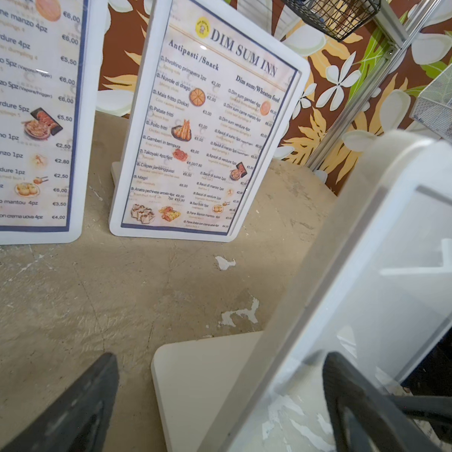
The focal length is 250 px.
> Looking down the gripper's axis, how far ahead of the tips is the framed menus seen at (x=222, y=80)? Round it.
21 cm
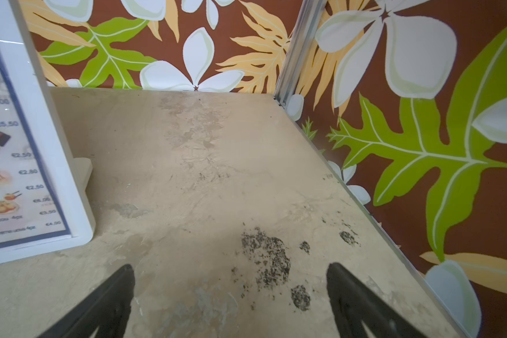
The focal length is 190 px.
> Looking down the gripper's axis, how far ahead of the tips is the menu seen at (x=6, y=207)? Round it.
5 cm
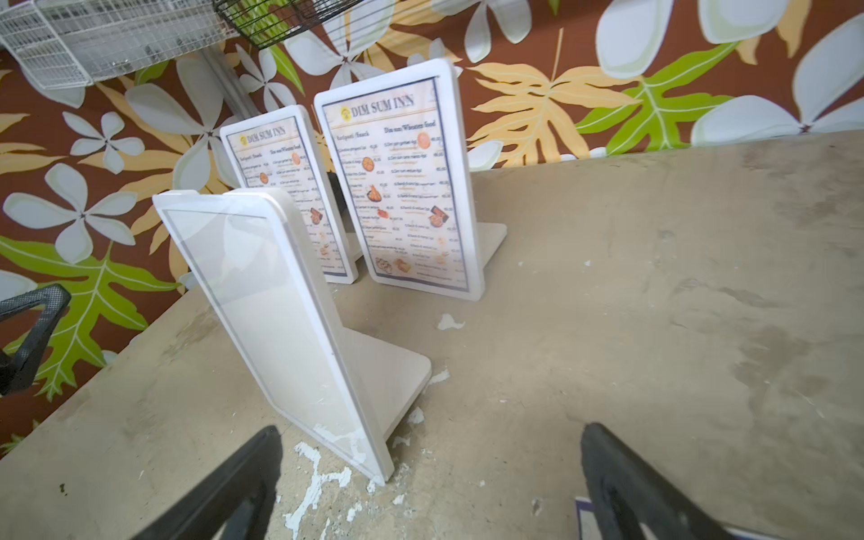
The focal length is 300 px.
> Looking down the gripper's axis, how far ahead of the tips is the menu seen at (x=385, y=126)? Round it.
25 cm
